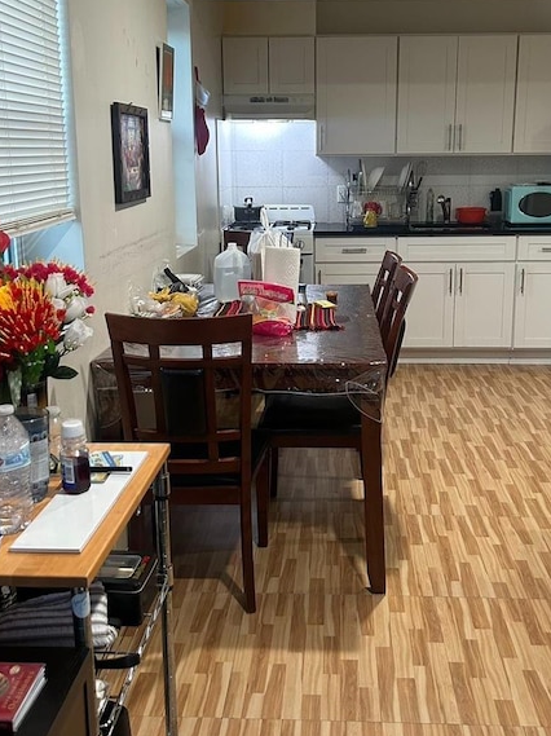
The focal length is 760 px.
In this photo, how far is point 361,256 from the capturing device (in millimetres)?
5028

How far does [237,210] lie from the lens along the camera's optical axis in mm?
5430

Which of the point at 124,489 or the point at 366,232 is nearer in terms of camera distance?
the point at 124,489

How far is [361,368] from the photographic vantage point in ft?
7.53

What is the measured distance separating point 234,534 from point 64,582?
1791 mm

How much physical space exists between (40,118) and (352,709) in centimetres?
185

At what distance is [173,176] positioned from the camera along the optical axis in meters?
3.98

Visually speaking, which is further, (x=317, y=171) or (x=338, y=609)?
(x=317, y=171)

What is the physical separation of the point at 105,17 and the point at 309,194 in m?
2.96

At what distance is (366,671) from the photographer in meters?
2.15

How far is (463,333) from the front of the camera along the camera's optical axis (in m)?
5.06

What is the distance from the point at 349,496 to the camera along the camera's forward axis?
10.6ft

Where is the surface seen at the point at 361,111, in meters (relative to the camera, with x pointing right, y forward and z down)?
(0.58, 5.01, -1.74)

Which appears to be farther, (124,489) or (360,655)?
(360,655)

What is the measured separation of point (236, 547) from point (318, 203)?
3307mm

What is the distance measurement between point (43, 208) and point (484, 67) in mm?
3662

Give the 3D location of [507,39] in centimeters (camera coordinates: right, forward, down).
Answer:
(153, 478, -216)

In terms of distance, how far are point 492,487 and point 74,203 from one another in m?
2.07

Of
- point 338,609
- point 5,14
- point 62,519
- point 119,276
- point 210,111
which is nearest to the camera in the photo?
point 62,519

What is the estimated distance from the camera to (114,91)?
9.21 ft

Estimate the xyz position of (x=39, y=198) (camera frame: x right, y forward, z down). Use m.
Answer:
(-0.69, 2.21, -0.50)

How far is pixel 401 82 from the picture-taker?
194 inches

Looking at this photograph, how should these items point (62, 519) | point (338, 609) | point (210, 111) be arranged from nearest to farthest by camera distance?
point (62, 519) → point (338, 609) → point (210, 111)
